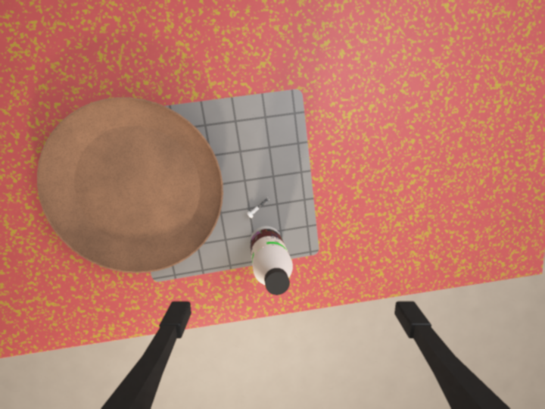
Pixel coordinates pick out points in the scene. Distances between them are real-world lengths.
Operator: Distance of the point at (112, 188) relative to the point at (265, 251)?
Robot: About 25.4 centimeters
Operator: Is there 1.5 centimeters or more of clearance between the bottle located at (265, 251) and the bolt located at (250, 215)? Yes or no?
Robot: Yes
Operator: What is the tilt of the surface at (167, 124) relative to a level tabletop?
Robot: About 32°
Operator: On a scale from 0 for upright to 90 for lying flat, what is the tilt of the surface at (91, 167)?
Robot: About 90°
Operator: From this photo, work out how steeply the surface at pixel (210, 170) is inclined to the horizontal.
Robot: About 35°
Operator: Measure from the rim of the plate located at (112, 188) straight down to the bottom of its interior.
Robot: About 2.6 centimeters
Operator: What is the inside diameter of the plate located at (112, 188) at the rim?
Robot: About 25.2 centimeters
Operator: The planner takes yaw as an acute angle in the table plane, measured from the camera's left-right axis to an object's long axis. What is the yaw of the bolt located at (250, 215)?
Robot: About 41°
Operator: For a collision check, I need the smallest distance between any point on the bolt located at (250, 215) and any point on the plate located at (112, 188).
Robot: About 4.8 centimeters
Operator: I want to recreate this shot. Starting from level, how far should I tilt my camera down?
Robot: About 76°
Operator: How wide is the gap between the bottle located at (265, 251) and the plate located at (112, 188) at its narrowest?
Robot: About 6.2 centimeters
